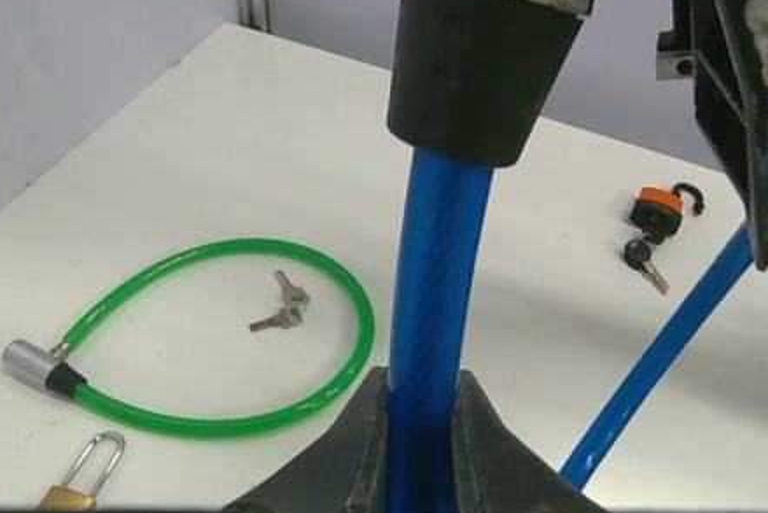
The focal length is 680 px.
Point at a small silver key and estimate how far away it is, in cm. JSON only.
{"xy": [286, 317], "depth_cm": 53.5}
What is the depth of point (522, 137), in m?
0.094
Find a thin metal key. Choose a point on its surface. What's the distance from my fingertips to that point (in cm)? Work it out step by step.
Where the fingertips would meet: at (419, 381), depth ~ 14.9 cm
Thin metal key: at (635, 252), depth ~ 60.9 cm
Forward = object depth - fingertip depth = 60.9 - 14.9 = 46.0 cm
Right of the fingertips ~ 18.2 cm
Down from the fingertips ~ -5.7 cm
Total distance = sqrt(forward**2 + right**2 + down**2) = sqrt(46.0**2 + 18.2**2 + (-5.7)**2) = 49.8 cm
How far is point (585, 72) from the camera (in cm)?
76.2
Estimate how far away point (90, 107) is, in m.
0.645
